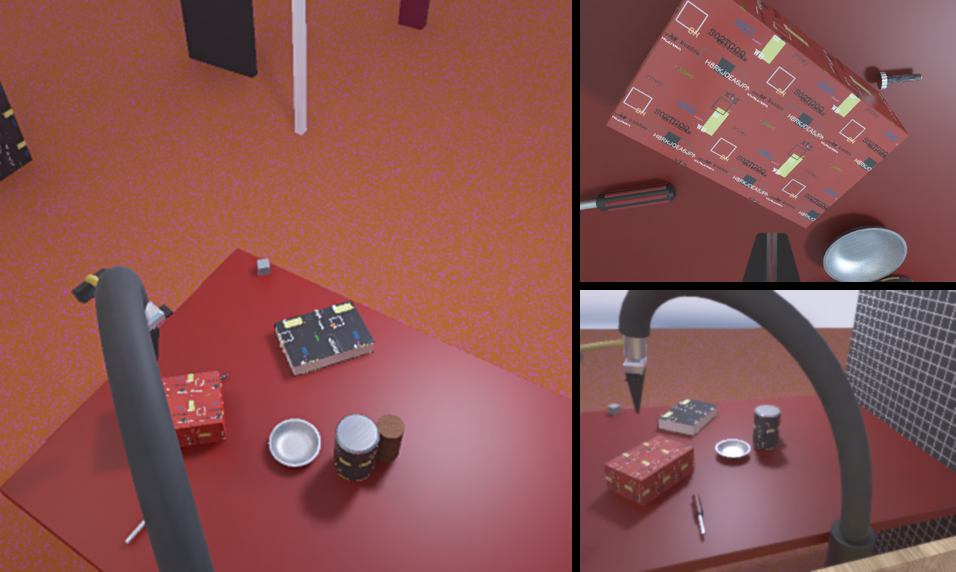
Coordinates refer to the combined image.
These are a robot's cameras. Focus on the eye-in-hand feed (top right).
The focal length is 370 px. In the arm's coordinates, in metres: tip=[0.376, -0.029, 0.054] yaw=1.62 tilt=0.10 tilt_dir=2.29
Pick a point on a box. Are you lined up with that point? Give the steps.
Box: at (756, 108)
Where the gripper would land: (760, 104)
Offset right in the image ≈ -0.002 m
Offset up in the image ≈ -0.003 m
Image right, in the arm's axes = (cos(yaw), sin(yaw)) = (cos(1.62), sin(1.62)) = (-0.049, 0.999)
Image up, in the arm's axes = (-sin(yaw), cos(yaw)) = (-0.999, -0.049)
Move = offset right * image right + offset up * image up = -0.002 * (-0.049, 0.999) + (-0.003) * (-0.999, -0.049) = (0.003, -0.002) m
Target = tip + move = (0.376, -0.029) + (0.003, -0.002) = (0.379, -0.031) m
Distance to move = sqrt(0.003^2 + (-0.002)^2) = 0.004 m
Lined up (within 0.02 m)? 0.004 < 0.02, so yes
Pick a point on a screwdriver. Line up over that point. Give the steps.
Screwdriver: at (620, 199)
Where the gripper would land: (760, 104)
Offset right in the image ≈ -0.127 m
Offset up in the image ≈ -0.123 m
Image right, in the arm's axes = (cos(yaw), sin(yaw)) = (cos(1.62), sin(1.62)) = (-0.049, 0.999)
Image up, in the arm's axes = (-sin(yaw), cos(yaw)) = (-0.999, -0.049)
Move = offset right * image right + offset up * image up = -0.127 * (-0.049, 0.999) + (-0.123) * (-0.999, -0.049) = (0.129, -0.121) m
Target = tip + move = (0.376, -0.029) + (0.129, -0.121) = (0.505, -0.150) m
Distance to move = sqrt(0.129^2 + (-0.121)^2) = 0.177 m
Lined up already (within 0.02 m)? 0.177 >= 0.02, so no
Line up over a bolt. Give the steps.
Bolt: at (892, 79)
Where the gripper would land: (760, 104)
Offset right in the image ≈ 0.109 m
Offset up in the image ≈ -0.010 m (as if seen from straight overhead; perspective puts the point's pixel above the landing spot)
Image right, in the arm's axes = (cos(yaw), sin(yaw)) = (cos(1.62), sin(1.62)) = (-0.049, 0.999)
Image up, in the arm's axes = (-sin(yaw), cos(yaw)) = (-0.999, -0.049)
Move = offset right * image right + offset up * image up = 0.109 * (-0.049, 0.999) + (-0.010) * (-0.999, -0.049) = (0.005, 0.109) m
Target = tip + move = (0.376, -0.029) + (0.005, 0.109) = (0.381, 0.080) m
Distance to move = sqrt(0.005^2 + 0.109^2) = 0.109 m
Lined up already (within 0.02 m)? 0.109 >= 0.02, so no
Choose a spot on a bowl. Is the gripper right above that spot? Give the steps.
Bowl: at (864, 254)
Where the gripper would land: (760, 104)
Offset right in the image ≈ 0.122 m
Offset up in the image ≈ -0.233 m
Image right, in the arm's axes = (cos(yaw), sin(yaw)) = (cos(1.62), sin(1.62)) = (-0.049, 0.999)
Image up, in the arm's axes = (-sin(yaw), cos(yaw)) = (-0.999, -0.049)
Move = offset right * image right + offset up * image up = 0.122 * (-0.049, 0.999) + (-0.233) * (-0.999, -0.049) = (0.227, 0.133) m
Target = tip + move = (0.376, -0.029) + (0.227, 0.133) = (0.603, 0.104) m
Distance to move = sqrt(0.227^2 + 0.133^2) = 0.263 m
Lined up (within 0.02 m)? 0.263 >= 0.02, so no
